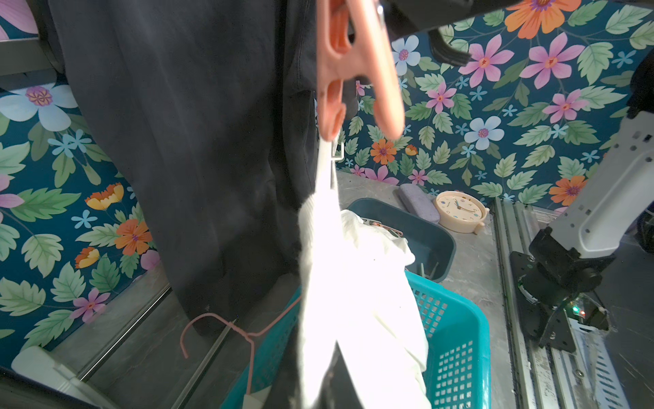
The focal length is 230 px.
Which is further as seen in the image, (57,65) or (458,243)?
(458,243)

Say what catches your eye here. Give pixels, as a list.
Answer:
- pink clothespin (355, 70)
- hanger (326, 166)

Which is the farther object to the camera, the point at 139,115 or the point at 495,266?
the point at 495,266

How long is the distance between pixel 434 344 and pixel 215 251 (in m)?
0.41

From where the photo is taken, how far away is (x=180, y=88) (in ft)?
1.00

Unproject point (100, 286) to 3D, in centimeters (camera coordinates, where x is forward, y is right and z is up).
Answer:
(45.2, -42.7, -15.0)

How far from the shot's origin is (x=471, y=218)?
1.976 feet

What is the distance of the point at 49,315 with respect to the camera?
15.40 inches

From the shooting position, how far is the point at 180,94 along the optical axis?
30.5 centimetres

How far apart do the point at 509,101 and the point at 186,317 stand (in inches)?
34.63

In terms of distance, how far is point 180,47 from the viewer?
29.0 centimetres

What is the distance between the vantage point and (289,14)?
0.27 metres

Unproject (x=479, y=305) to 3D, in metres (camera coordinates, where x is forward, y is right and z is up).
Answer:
(0.460, 0.332, -0.189)

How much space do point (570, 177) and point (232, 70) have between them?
0.86 meters

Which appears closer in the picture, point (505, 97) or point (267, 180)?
point (267, 180)

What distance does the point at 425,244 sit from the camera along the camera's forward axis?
0.57 m

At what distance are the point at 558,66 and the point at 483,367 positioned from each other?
24.83 inches

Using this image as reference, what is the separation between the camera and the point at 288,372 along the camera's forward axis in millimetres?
67
